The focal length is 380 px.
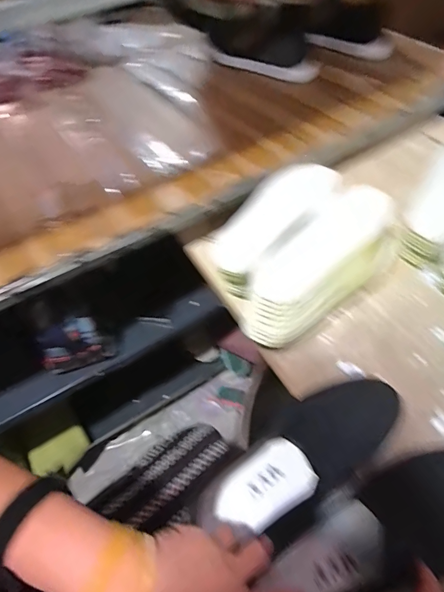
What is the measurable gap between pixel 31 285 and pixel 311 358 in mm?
375

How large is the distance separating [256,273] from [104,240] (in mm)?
214

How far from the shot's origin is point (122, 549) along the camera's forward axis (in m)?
0.259

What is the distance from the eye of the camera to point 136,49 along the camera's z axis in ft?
2.815

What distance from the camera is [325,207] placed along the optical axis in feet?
1.733

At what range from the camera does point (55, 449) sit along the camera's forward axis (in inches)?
32.85

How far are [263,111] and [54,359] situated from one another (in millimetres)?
586

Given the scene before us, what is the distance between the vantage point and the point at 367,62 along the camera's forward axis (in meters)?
0.774

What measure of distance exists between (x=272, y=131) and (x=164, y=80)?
0.962 feet

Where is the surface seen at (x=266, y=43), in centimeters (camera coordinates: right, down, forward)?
(8.9, -51.3, 77.3)

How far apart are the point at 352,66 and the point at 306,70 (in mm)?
109

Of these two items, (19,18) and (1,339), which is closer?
(19,18)

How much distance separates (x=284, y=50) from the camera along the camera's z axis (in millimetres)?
776

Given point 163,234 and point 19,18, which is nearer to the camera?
point 19,18

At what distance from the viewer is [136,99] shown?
72.1 cm

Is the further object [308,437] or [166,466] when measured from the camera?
[166,466]

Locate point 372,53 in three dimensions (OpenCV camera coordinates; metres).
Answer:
(0.300, -0.487, 0.775)

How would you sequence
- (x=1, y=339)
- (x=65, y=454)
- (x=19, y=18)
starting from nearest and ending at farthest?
1. (x=19, y=18)
2. (x=1, y=339)
3. (x=65, y=454)

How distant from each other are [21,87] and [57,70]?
8.2 centimetres

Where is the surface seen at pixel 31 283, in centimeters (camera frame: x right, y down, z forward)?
(-24.9, -1.6, 47.8)

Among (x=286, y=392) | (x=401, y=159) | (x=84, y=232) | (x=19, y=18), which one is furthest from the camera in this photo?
(x=401, y=159)

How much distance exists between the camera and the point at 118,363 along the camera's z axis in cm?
72.9

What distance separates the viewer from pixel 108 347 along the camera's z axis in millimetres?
717
